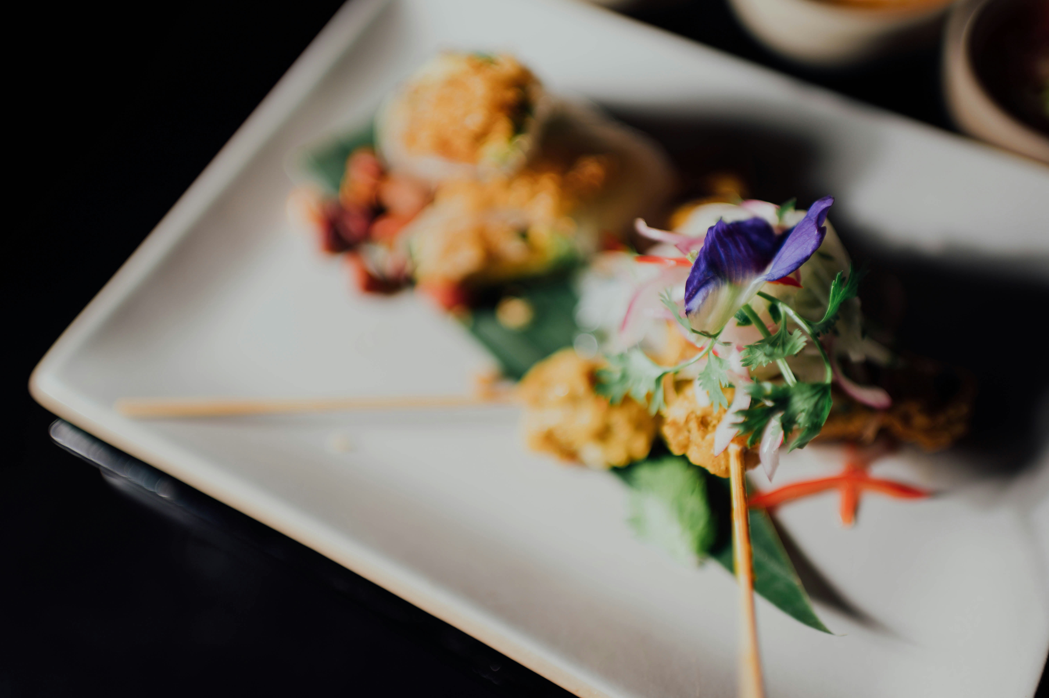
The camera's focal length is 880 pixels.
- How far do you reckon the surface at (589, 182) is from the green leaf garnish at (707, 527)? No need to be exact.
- Approximately 9 centimetres
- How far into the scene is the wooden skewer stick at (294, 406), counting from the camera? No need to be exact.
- Approximately 22 centimetres
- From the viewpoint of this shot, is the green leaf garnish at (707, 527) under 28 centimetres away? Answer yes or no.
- Yes
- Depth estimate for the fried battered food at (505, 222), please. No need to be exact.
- Approximately 23 centimetres
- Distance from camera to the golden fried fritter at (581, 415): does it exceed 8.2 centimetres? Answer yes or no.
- Yes
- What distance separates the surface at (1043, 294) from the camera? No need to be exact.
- Approximately 21 centimetres
